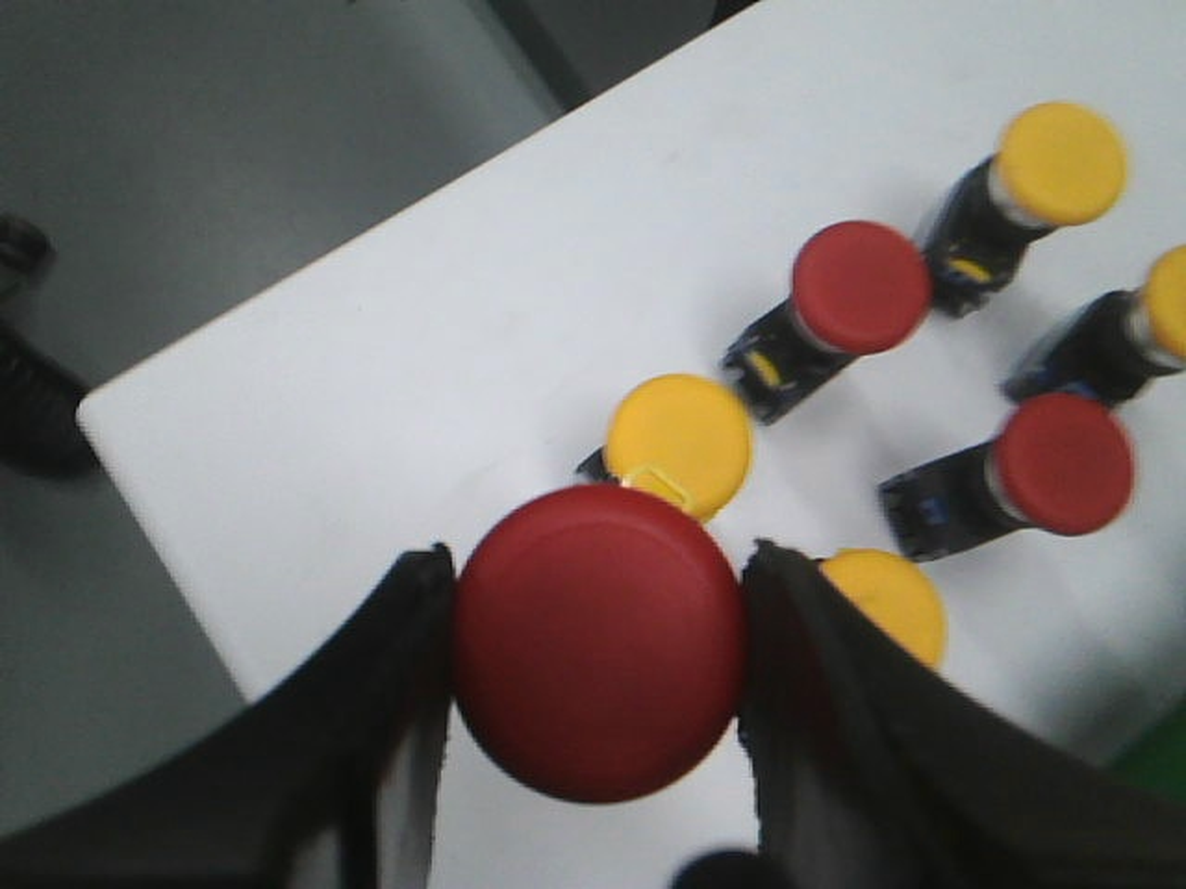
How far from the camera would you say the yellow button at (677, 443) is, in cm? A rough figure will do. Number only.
23

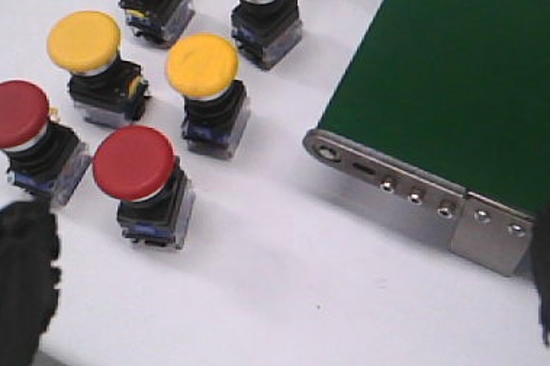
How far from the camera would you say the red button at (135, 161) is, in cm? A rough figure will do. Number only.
34

